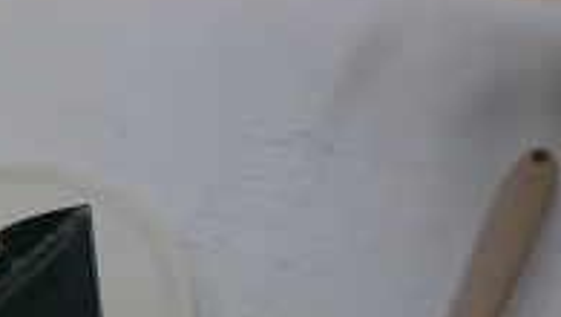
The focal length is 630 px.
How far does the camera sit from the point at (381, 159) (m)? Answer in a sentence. The distance from the camera to the point at (381, 159) is 0.317 m.
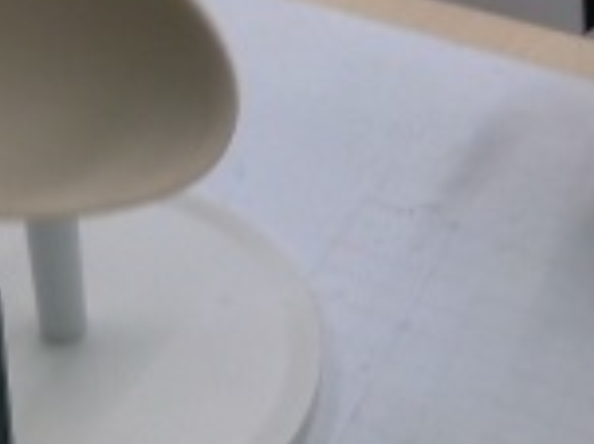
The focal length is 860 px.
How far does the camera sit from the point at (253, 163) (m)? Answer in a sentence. The distance from the camera to the point at (253, 163) is 0.460 m.
